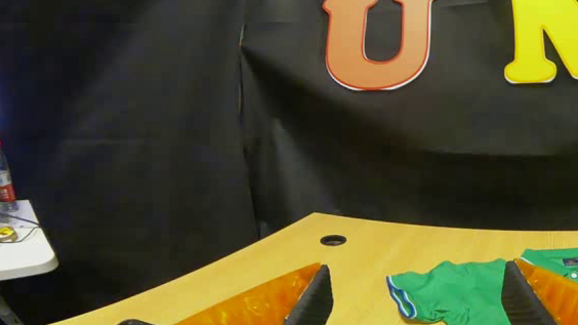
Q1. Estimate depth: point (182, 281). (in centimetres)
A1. Approximately 51 centimetres.

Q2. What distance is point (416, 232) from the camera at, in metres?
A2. Approximately 0.60 metres.

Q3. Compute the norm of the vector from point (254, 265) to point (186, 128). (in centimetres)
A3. Approximately 49 centimetres.

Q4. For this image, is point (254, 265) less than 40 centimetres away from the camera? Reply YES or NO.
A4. NO.

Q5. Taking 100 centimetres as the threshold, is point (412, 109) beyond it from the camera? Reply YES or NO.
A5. NO.

